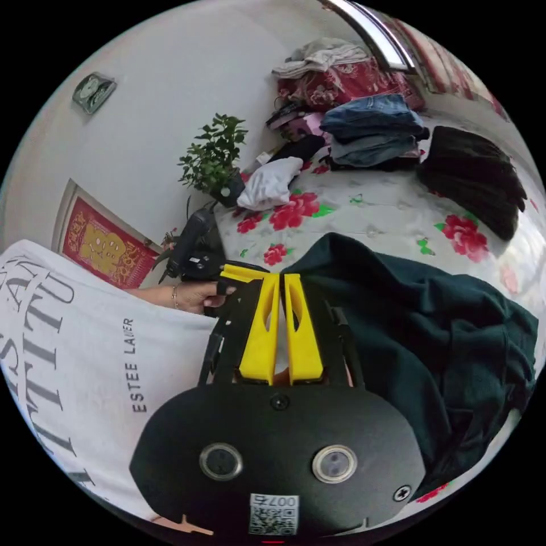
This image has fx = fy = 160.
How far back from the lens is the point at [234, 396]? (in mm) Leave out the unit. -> 46
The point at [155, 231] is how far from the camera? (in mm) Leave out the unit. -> 1311
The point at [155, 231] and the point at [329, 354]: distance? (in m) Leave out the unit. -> 1.777
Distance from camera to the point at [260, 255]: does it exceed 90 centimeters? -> No.
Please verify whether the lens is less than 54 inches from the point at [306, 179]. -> Yes.
